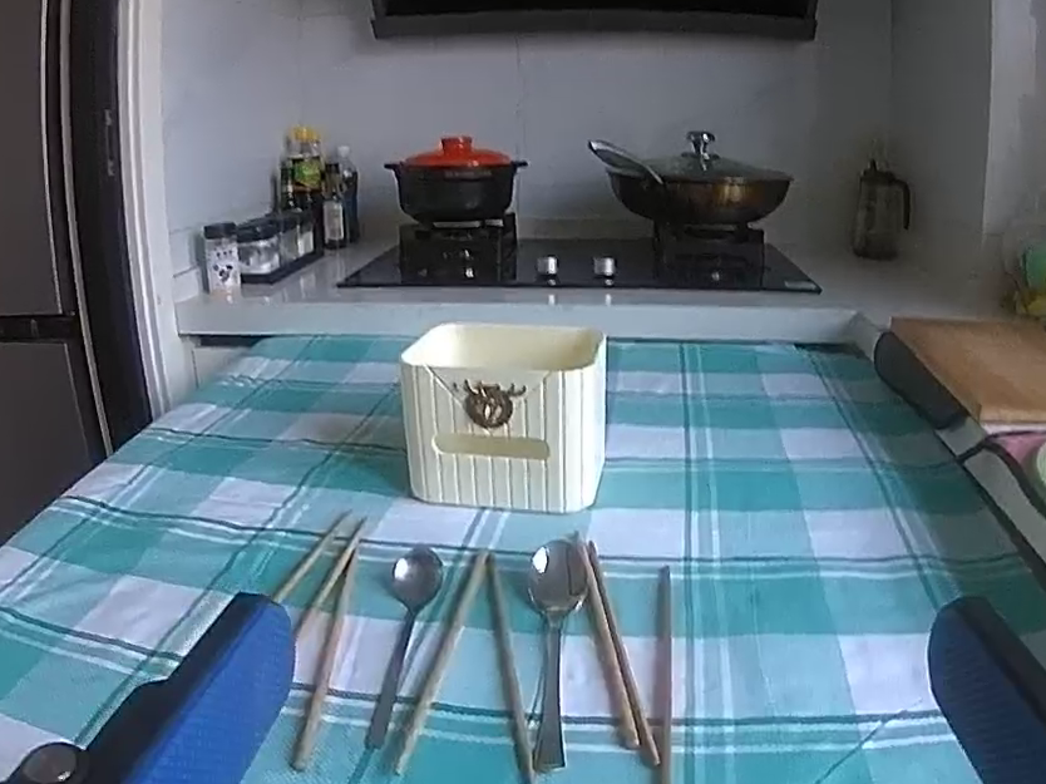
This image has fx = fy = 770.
Is the red-lidded pot's width under 9.8 cm? Reply YES or NO. Answer: NO
Tell me the distance from the viewpoint to the wooden board at (1009, 370). Measure in centimeters. Digits only. Answer: 75.0
